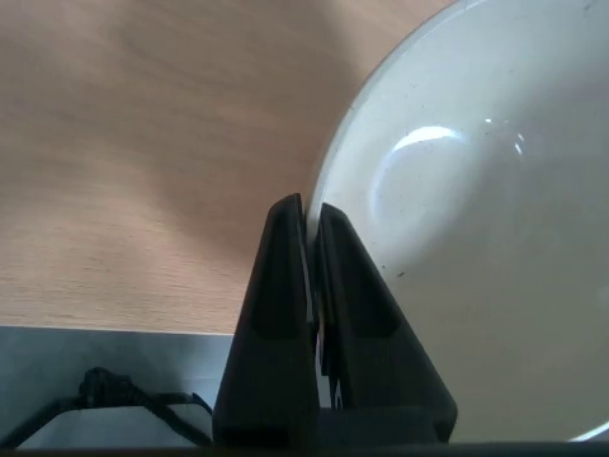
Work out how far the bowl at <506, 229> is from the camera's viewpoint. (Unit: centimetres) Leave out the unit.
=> 19.4
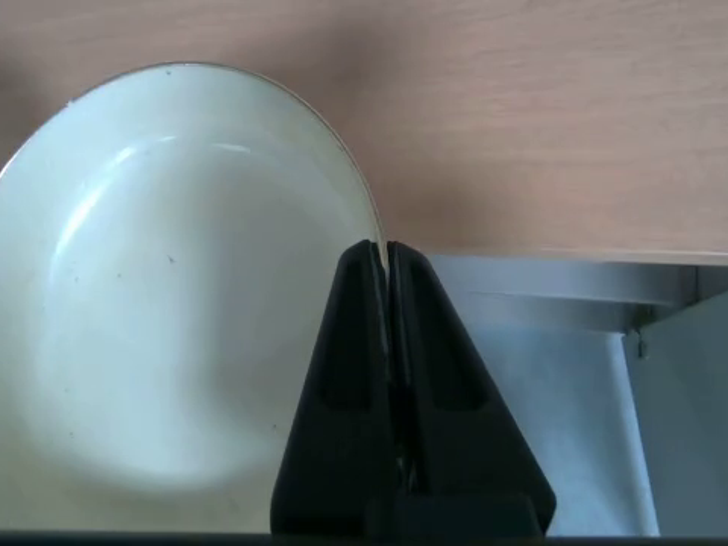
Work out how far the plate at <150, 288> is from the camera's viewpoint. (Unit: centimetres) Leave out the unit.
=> 17.2
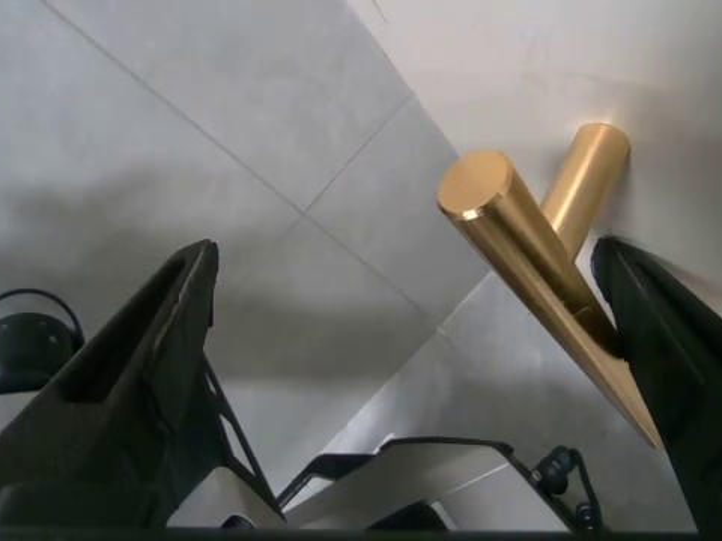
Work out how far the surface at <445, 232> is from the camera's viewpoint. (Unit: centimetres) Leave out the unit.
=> 79.7
